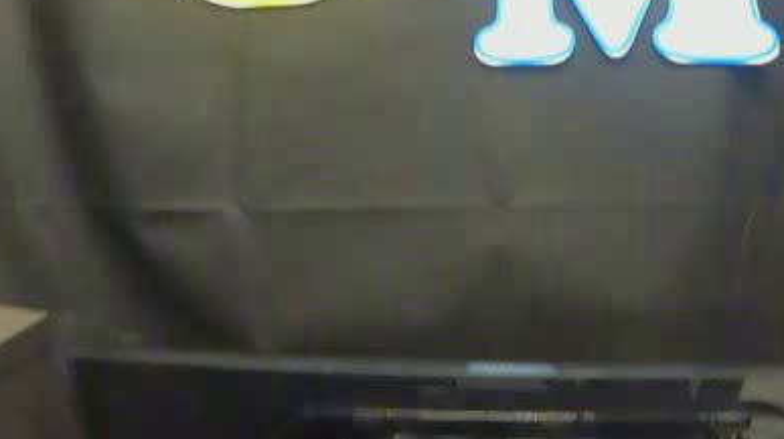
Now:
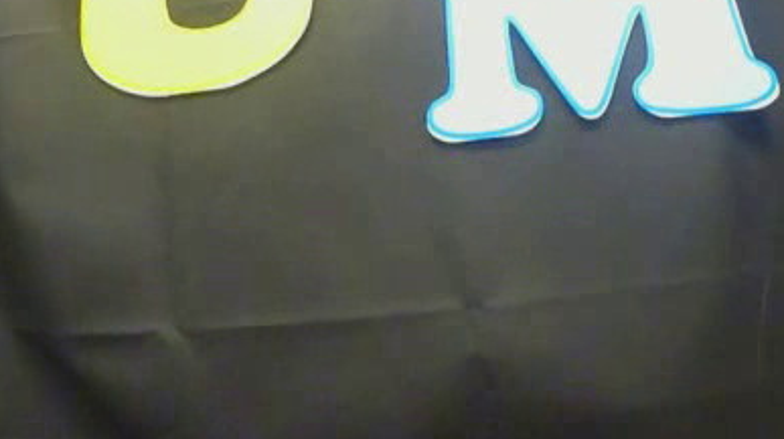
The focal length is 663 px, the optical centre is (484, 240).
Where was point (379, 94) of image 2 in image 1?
[434, 20]
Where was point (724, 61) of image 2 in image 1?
[735, 20]
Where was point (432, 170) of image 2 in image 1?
[474, 89]
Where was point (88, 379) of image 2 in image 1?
[148, 252]
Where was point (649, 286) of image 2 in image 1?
[647, 203]
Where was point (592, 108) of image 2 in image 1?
[616, 48]
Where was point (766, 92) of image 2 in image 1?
[768, 50]
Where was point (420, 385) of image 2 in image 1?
[444, 270]
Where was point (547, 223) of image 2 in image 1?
[567, 141]
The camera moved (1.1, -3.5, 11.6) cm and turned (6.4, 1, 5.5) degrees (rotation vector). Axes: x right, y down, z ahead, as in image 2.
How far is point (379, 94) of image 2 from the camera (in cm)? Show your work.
In image 1: (434, 20)
Lens distortion: too large to triangulate
Depth ~ 64.4 cm
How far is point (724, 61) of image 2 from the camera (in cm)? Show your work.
In image 1: (735, 20)
Lens distortion: too large to triangulate
Depth ~ 62.6 cm
